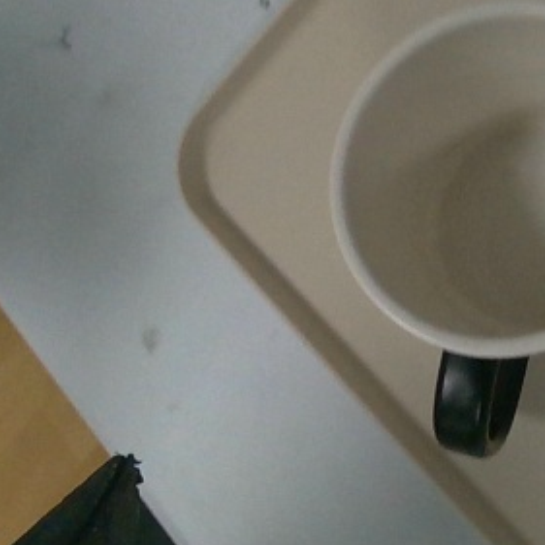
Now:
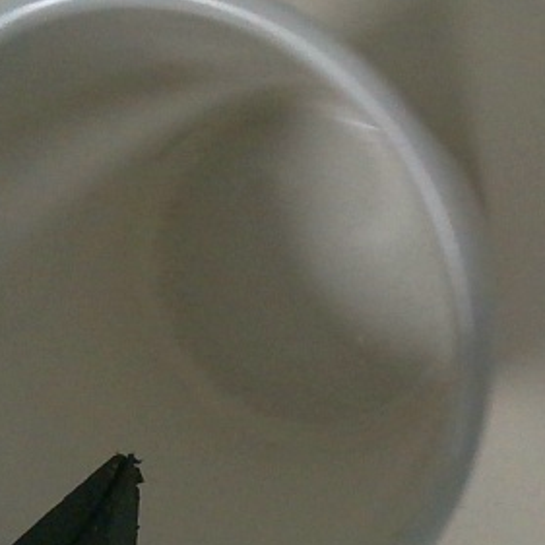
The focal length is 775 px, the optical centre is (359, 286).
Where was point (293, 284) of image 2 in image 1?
[527, 239]
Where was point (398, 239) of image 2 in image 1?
out of view
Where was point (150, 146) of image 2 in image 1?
[441, 148]
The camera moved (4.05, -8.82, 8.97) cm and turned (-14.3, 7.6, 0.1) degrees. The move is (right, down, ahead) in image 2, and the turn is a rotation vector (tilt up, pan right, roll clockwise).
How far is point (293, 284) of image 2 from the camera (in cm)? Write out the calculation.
Same point in image 1: (527, 239)
Lens distortion: small
With the camera's turn undone = (527, 239) rotated by (14.3, -7.6, -0.1) degrees = (426, 40)
Disparity in y = 40 − 284 = -244 px
Pixels from centre = 40 − 286 = -246 px
Depth = (focal length × move down − pixels from centre × move ahead) / disparity = (775 × (-8.82) − (-246) × 8.97) / (-244) = (-6835.5 − (-2206.62)) / (-244) = -4628.88 / (-244) = 19.0 cm
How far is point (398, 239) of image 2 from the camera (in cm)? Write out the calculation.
Same point in image 1: out of view, so can't triangulate
Depth by eye ≈ 18.4 cm
